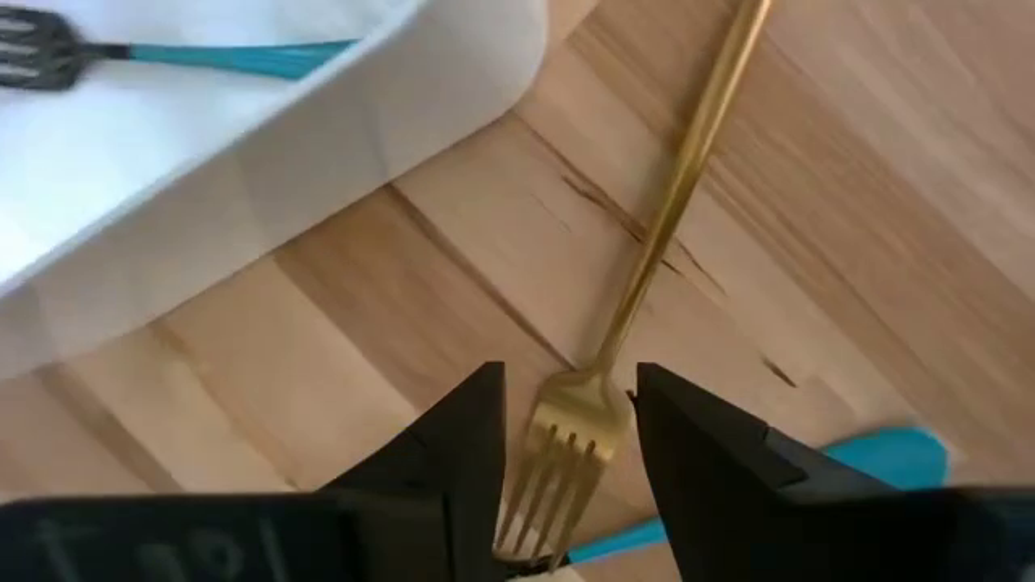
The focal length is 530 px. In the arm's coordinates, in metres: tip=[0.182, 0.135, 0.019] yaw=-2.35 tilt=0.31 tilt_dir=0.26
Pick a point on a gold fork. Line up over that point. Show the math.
Gold fork: pixel (649, 277)
Spot straight below the gripper: (599, 336)
Gap right in the image ≈ 0.012 m
Gap up in the image ≈ 0.018 m
Image right, in the arm's axes = (cos(yaw), sin(yaw)) = (cos(-2.35), sin(-2.35)) = (-0.703, -0.711)
Image up, in the arm's axes = (-sin(yaw), cos(yaw)) = (0.711, -0.703)
Move = gap right × image right + gap up × image up = 0.012 × (-0.703, -0.711) + 0.018 × (0.711, -0.703) = (0.004, -0.021) m
Goal = tip + move = (0.182, 0.135) + (0.004, -0.021) = (0.186, 0.114) m
Length of the move = √(0.004² + (-0.021)²) = 0.021 m
Lined up to begin with (within 0.02 m)? 0.021 ≥ 0.02, so no
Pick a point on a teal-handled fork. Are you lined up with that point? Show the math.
Teal-handled fork: pixel (178, 59)
Spot straight below the gripper: (599, 336)
Gap right in the image ≈ -0.119 m
Gap up in the image ≈ 0.075 m
Image right, in the arm's axes = (cos(yaw), sin(yaw)) = (cos(-2.35), sin(-2.35)) = (-0.703, -0.711)
Image up, in the arm's axes = (-sin(yaw), cos(yaw)) = (0.711, -0.703)
Move = gap right × image right + gap up × image up = -0.119 × (-0.703, -0.711) + 0.075 × (0.711, -0.703) = (0.137, 0.032) m
Goal = tip + move = (0.182, 0.135) + (0.137, 0.032) = (0.319, 0.167) m
Length of the move = √(0.137² + 0.032²) = 0.141 m
Lined up (within 0.02 m)? 0.141 ≥ 0.02, so no
